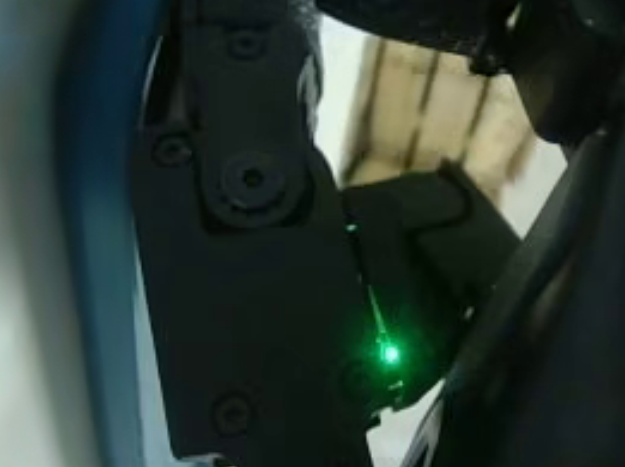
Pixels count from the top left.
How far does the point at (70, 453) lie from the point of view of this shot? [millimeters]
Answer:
Approximately 168 millimeters.
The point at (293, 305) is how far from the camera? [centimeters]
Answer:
Roughly 7.7 centimeters.
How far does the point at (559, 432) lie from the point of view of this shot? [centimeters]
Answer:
5.3 centimeters or so.
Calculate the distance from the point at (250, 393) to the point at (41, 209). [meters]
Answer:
Roughly 0.063 meters.
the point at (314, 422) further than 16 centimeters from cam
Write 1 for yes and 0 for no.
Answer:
0
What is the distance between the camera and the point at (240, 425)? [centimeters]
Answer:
That's 7.4 centimeters.
